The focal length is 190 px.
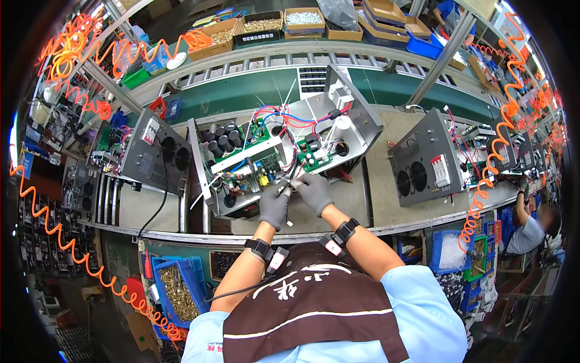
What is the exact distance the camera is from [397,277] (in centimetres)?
26.0

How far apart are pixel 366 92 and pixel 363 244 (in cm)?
92.3

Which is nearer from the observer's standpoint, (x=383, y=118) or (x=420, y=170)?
(x=420, y=170)

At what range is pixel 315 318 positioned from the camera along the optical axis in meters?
0.178

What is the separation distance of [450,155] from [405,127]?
1.825 ft

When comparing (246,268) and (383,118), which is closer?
(246,268)

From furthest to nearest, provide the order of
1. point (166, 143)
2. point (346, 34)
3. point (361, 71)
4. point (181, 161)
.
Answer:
point (361, 71), point (181, 161), point (166, 143), point (346, 34)

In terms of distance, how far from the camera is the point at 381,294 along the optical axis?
0.212 meters

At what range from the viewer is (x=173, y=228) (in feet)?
2.698

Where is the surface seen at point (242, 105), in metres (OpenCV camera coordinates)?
(-0.273, -0.459, 0.947)

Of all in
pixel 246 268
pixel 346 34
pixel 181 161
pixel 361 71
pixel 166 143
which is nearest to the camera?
pixel 246 268

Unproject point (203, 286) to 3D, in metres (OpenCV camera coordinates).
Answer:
(-0.393, 0.445, 0.684)

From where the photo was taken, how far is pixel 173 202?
850mm

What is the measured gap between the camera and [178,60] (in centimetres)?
54.4

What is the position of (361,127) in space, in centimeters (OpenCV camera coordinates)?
(22.6, -19.1, 54.8)

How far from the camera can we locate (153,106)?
98.9 cm

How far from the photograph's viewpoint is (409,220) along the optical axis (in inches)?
29.69

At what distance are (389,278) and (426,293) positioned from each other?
0.329ft

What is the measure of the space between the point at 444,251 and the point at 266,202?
89.8cm

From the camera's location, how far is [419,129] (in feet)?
1.741

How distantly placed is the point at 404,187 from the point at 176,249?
111.9 cm

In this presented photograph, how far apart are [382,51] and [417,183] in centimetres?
54.9

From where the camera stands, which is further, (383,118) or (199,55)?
(383,118)
